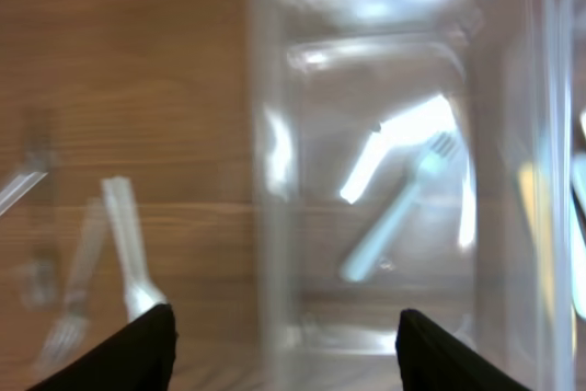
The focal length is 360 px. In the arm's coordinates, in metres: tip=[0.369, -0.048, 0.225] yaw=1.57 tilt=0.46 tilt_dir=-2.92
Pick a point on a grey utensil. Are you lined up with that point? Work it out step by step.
Grey utensil: at (585, 176)
Where the gripper would land: (314, 229)
Offset right in the image ≈ 0.228 m
Offset up in the image ≈ 0.050 m
Image right, in the arm's axes = (cos(yaw), sin(yaw)) = (cos(1.57), sin(1.57)) = (0.001, 1.000)
Image up, in the arm's axes = (-sin(yaw), cos(yaw)) = (-1.000, 0.001)
Move = offset right · image right + offset up · image up = 0.228 · (0.001, 1.000) + 0.050 · (-1.000, 0.001) = (-0.050, 0.228) m
New position = tip + move = (0.369, -0.048) + (-0.050, 0.228) = (0.319, 0.180) m
Distance to move = √((-0.050)² + 0.228²) = 0.233 m
Lined up (within 0.02 m)? 0.233 ≥ 0.02, so no
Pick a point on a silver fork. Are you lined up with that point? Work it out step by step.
Silver fork: at (66, 334)
Where the gripper would land: (314, 229)
Offset right in the image ≈ -0.253 m
Offset up in the image ≈ -0.115 m
Image right, in the arm's axes = (cos(yaw), sin(yaw)) = (cos(1.57), sin(1.57)) = (0.001, 1.000)
Image up, in the arm's axes = (-sin(yaw), cos(yaw)) = (-1.000, 0.001)
Move = offset right · image right + offset up · image up = -0.253 · (0.001, 1.000) + (-0.115) · (-1.000, 0.001) = (0.115, -0.253) m
New position = tip + move = (0.369, -0.048) + (0.115, -0.253) = (0.484, -0.301) m
Distance to move = √(0.115² + (-0.253)²) = 0.278 m
Lined up (within 0.02 m)? 0.278 ≥ 0.02, so no
